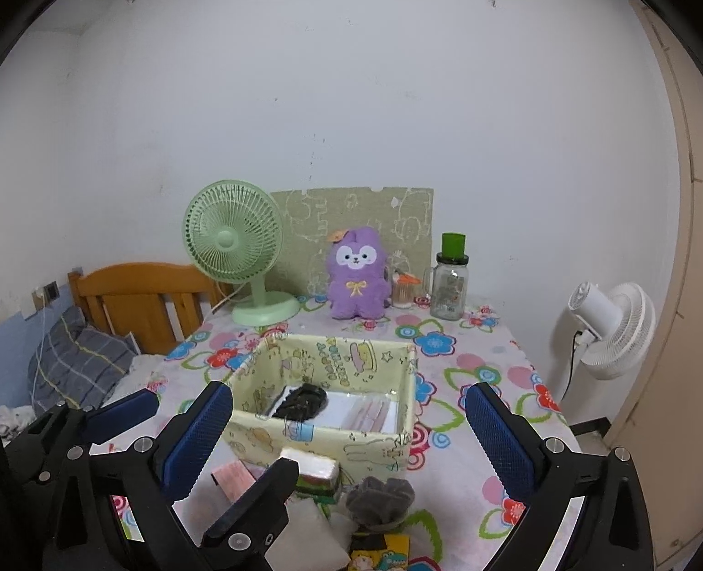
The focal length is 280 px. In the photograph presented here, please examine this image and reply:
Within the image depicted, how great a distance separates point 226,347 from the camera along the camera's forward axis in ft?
1.703

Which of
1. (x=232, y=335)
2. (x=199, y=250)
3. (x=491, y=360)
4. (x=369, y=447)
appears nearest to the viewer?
(x=369, y=447)

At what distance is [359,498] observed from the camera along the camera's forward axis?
0.602 feet

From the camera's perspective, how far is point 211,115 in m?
0.613

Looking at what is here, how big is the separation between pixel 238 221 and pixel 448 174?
488mm

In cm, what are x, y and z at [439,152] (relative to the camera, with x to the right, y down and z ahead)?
(21.3, -32.7, 60.9)

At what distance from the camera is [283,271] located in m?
0.753

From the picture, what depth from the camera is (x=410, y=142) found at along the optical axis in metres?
0.609

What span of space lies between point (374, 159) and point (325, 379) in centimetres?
51.6

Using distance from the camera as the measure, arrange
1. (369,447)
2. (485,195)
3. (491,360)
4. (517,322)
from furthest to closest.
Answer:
1. (517,322)
2. (485,195)
3. (491,360)
4. (369,447)

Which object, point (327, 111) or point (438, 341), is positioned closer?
point (438, 341)

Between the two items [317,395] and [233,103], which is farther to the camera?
[233,103]

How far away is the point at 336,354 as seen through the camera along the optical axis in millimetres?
355

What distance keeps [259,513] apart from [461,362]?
44.1 cm

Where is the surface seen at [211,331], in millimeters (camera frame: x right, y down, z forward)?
(-318, 101, 577)

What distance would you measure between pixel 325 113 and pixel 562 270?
77.5 cm

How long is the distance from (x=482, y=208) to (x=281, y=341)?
57.3 centimetres

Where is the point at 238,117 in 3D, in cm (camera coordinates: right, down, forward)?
(-29.8, -45.5, 61.5)

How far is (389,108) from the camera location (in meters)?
0.584

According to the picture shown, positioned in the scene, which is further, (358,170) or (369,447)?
(358,170)

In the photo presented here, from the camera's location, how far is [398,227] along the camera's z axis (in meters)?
0.685

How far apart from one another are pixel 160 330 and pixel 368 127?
937 millimetres

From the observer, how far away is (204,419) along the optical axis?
7.8cm
